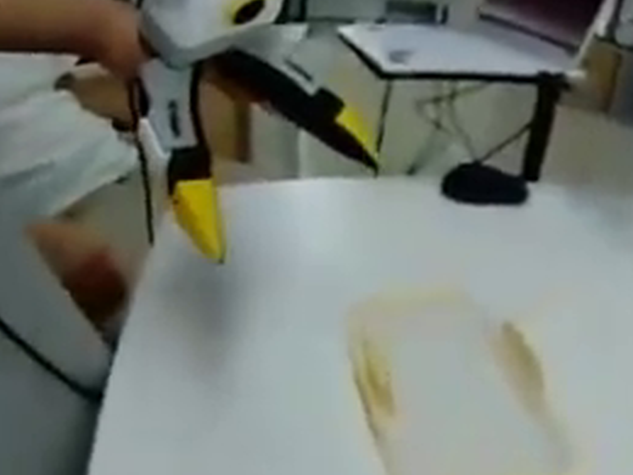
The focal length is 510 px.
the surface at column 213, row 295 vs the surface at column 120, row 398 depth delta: 3.7 inches
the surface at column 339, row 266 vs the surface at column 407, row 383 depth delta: 4.9 inches
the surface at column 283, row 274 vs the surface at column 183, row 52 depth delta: 5.3 inches
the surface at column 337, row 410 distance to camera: 11.5 inches
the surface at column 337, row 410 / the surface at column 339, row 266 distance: 6.3 inches
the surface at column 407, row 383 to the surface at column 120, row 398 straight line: 7.4 inches
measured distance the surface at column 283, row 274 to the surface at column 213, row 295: 2.4 inches
